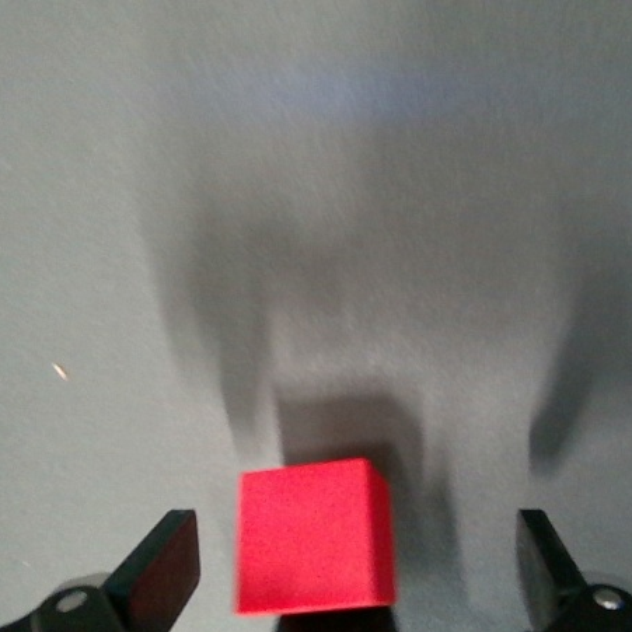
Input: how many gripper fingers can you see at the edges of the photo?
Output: there are two gripper fingers, one on each side.
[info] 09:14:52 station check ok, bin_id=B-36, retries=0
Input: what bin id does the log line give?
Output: the bin id is B-36.
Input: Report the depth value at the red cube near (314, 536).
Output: Approximately 13.8 centimetres.
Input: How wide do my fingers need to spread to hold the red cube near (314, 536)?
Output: Approximately 4.3 centimetres.
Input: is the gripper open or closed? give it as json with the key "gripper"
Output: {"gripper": "open"}
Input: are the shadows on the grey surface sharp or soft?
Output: soft and blurry
